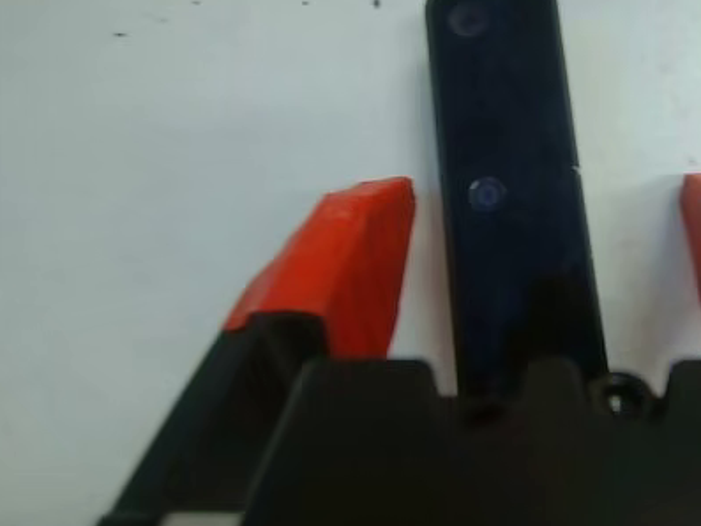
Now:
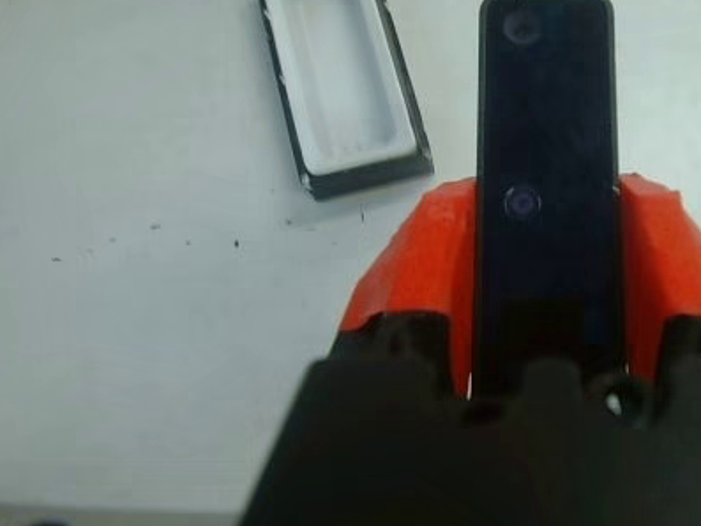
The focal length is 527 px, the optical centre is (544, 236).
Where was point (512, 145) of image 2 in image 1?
moved
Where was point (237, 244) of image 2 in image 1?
[377, 3]
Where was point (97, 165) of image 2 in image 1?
out of view
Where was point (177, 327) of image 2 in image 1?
[295, 129]
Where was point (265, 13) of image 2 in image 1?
out of view
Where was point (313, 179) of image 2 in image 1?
out of view
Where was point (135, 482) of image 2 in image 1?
hidden
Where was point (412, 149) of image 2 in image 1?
out of view
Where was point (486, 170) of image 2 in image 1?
on the gripper
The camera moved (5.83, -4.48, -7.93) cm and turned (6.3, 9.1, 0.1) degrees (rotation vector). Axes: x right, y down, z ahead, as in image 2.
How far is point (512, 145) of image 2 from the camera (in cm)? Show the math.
Match in image 1: it moved, so can't triangulate
Estimated depth ~ 10.8 cm
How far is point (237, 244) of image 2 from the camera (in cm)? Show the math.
Match in image 1: (377, 3)
Lens distortion: small
Without the rotation = (377, 3) rotated by (-6.3, -9.1, -0.1) degrees = (288, 57)
Disparity in y = 57 - 244 = -187 px
Pixels from centre = 57 - 236 = -179 px
Depth = (focal length * move down - pixels from centre * move ahead) / disparity = (527 * (-4.48) - (-179) * (-7.93)) / (-187) = (-2360.96 - 1419.47) / (-187) = -3780.43 / (-187) = 20.2 cm
